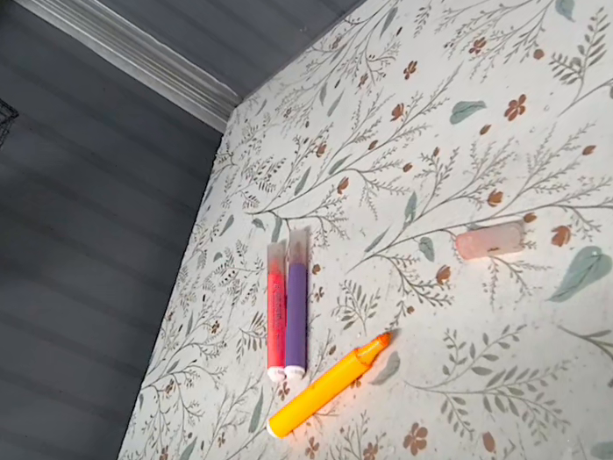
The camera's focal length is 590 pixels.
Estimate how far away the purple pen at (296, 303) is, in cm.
51.1
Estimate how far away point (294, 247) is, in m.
0.521
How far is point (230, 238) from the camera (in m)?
0.681
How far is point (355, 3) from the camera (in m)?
0.715
